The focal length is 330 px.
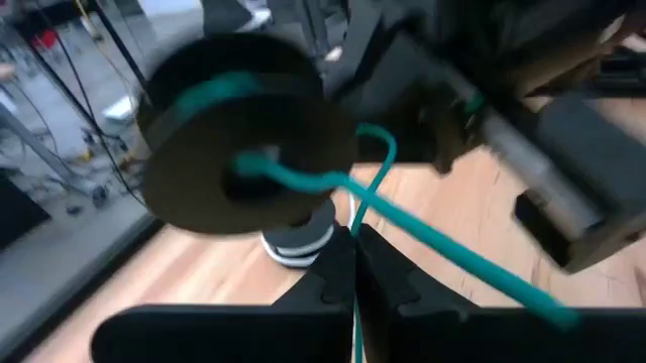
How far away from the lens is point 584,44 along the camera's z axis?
4.72 inches

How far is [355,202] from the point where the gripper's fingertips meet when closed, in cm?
22.4

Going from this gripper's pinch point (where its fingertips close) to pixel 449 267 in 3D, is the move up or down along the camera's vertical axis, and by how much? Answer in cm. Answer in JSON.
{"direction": "down", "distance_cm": 4.5}

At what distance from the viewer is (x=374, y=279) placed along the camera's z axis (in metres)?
0.073

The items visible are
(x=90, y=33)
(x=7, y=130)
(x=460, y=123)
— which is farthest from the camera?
(x=90, y=33)

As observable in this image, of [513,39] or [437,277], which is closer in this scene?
[513,39]

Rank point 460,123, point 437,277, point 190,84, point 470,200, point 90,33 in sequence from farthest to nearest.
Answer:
point 90,33 > point 470,200 > point 437,277 > point 460,123 > point 190,84

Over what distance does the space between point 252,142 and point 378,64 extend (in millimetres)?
67

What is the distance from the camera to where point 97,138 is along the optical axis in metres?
2.658

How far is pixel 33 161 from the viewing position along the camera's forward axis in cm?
214.1

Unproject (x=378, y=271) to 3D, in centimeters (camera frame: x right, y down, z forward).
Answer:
(1.2, 1.9, 7.3)

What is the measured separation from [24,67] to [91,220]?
1.264m

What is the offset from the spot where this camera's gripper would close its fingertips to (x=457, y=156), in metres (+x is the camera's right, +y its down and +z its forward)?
(0.044, -0.031, 0.024)

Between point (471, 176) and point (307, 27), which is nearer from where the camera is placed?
point (471, 176)

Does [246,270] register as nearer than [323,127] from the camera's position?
No

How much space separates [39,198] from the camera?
2091 mm

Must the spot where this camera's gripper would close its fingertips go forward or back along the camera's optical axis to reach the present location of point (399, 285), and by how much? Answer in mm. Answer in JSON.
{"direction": "back", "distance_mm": 45}

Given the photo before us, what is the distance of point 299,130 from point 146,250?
33.1 centimetres

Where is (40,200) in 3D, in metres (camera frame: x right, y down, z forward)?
(-1.835, 0.099, 2.083)

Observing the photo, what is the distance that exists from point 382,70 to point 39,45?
2777mm

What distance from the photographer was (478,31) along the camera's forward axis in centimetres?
11.7

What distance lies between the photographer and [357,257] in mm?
83

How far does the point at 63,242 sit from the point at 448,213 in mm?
2105

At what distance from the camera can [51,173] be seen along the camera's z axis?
225.4cm

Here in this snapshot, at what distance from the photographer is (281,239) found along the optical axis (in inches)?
10.84

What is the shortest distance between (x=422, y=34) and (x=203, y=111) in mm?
91

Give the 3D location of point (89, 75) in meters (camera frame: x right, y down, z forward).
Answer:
(-1.823, -0.847, 2.495)
